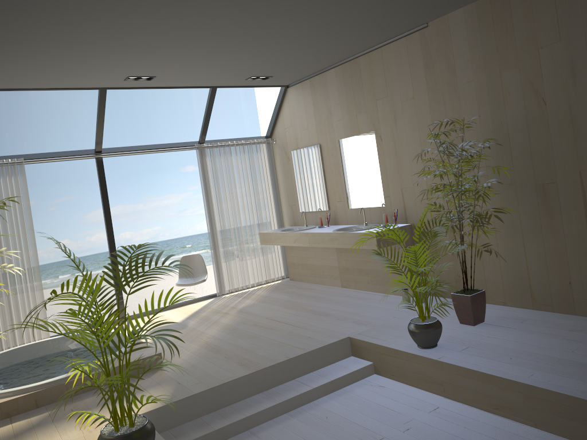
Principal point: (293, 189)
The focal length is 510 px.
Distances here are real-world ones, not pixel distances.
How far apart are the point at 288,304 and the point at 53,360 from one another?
98.2 inches

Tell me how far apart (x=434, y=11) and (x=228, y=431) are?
3869 millimetres

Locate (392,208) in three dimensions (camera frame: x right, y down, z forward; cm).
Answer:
(111, 21, 568)

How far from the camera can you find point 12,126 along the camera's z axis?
586 inches

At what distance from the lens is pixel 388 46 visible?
5424mm

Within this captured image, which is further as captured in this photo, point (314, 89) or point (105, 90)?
point (314, 89)

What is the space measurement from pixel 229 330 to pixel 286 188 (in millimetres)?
2744

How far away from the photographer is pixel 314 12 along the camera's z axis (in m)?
4.19

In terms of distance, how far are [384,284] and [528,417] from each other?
2.74 meters

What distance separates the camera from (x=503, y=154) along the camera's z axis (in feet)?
14.7

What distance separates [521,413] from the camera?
3084mm

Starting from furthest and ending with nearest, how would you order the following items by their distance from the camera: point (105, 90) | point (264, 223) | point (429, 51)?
1. point (264, 223)
2. point (105, 90)
3. point (429, 51)

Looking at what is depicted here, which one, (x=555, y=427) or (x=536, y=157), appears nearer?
(x=555, y=427)

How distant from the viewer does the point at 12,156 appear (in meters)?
5.75

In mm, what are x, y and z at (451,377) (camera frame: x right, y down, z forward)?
(1091, 1297, 3505)

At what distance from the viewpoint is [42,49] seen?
162 inches

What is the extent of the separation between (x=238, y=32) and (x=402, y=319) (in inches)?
117

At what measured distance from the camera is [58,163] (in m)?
15.5

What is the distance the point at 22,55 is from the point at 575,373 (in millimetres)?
4669

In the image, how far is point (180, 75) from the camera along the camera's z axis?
18.5ft

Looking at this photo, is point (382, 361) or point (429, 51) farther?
point (429, 51)

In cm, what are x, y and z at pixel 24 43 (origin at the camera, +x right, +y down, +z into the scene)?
(-208, -113, 392)

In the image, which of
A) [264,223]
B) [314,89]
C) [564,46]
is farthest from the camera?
[264,223]
